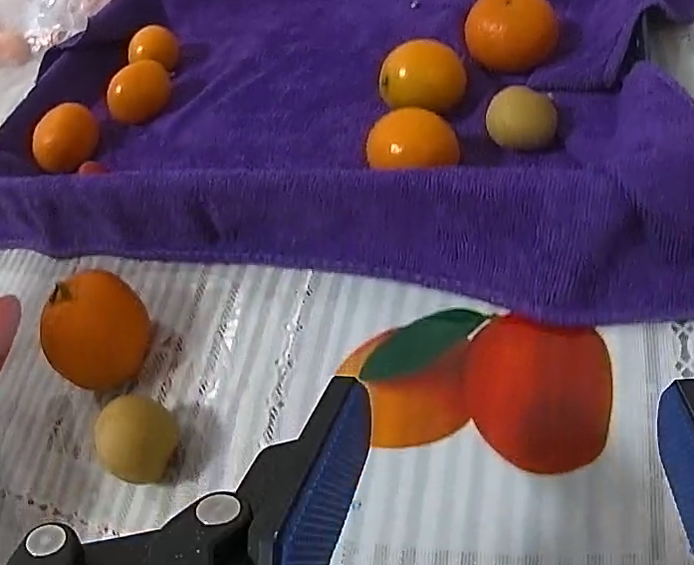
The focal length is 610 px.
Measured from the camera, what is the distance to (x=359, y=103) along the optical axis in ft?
0.861

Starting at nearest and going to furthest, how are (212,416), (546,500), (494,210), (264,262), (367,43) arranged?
1. (546,500)
2. (494,210)
3. (212,416)
4. (264,262)
5. (367,43)

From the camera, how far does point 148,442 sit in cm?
17.5

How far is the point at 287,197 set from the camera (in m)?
0.198

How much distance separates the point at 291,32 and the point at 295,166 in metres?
0.120

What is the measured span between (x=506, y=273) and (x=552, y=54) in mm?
122

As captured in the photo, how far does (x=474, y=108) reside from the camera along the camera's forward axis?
23.6 centimetres

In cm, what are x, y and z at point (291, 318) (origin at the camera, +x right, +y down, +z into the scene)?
(-1.9, 1.2, 20.7)

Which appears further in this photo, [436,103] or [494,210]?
[436,103]

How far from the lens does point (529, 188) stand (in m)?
0.162

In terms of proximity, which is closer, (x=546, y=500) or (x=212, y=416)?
(x=546, y=500)

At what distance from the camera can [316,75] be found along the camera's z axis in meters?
0.287

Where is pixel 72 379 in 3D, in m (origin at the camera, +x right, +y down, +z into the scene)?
(-0.100, 0.035, 0.202)

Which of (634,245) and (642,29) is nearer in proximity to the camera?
(634,245)

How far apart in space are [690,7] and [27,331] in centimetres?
35.1

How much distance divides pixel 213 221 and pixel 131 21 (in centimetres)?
23.0

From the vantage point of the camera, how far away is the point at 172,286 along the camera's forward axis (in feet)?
0.771

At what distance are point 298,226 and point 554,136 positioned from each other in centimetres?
9.8

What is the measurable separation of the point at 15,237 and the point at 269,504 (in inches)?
10.32

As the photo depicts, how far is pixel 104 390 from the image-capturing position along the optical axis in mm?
215

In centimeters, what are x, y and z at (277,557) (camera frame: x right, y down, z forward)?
(-1.1, 3.6, 7.5)

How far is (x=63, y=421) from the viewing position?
0.700 ft

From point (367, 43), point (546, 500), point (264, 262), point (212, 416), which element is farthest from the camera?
point (367, 43)
